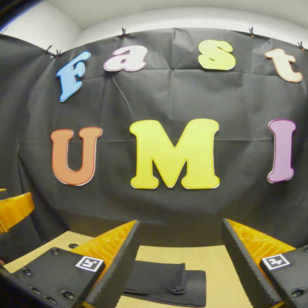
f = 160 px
Along the viewing direction, how far away is point (290,216) in cm? A rough figure will do.
46 centimeters
Along the viewing direction, how far away is point (239,71) in cm? A rough figure will do.
55 centimeters
Along the viewing direction, how far away is point (190,85) in cm? A rough figure will do.
58 centimeters
Along the viewing direction, how far away is point (88,51) in cm? A rough figure will do.
71 centimeters
Along the viewing direction, how far away is point (213,238) in cm? A rough figure will do.
53 centimeters
Along the viewing direction, how far away is point (299,213) in cm? A rough figure will do.
44 centimeters
Along the viewing direction, how far away is point (259,176) in cm? A rough figure will do.
50 centimeters
What's the 3D distance point (239,71) to point (299,213) in cm? A rough figure will do.
79 centimeters
